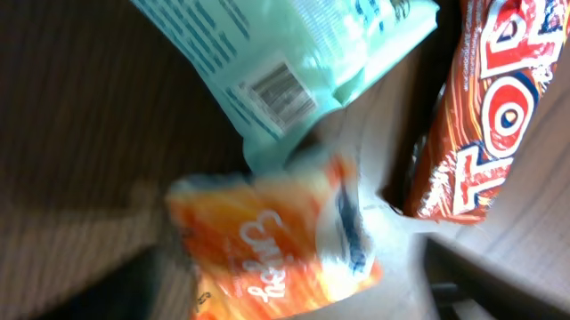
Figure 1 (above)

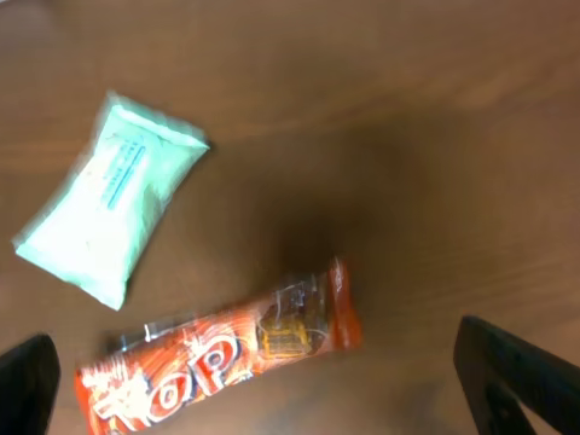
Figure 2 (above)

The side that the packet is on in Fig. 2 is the left.
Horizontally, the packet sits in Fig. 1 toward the right.
